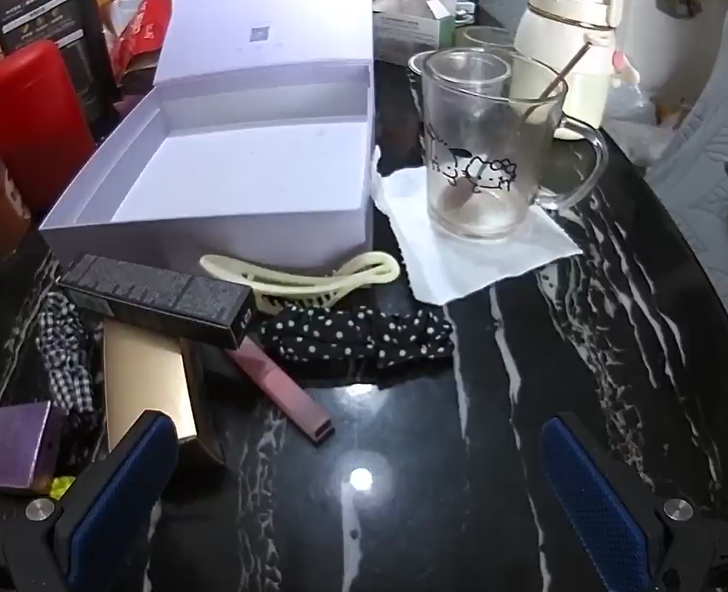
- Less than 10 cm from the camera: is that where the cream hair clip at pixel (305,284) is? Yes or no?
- No.
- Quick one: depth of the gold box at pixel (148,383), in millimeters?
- 184 mm or so.
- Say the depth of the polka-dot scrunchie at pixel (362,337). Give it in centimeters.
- Around 21.6 cm.
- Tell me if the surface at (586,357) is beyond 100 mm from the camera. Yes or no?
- Yes.
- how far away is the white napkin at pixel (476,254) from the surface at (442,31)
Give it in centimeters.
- It's about 32.6 cm.
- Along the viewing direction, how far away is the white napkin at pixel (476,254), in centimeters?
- Roughly 27.6 cm from the viewpoint.
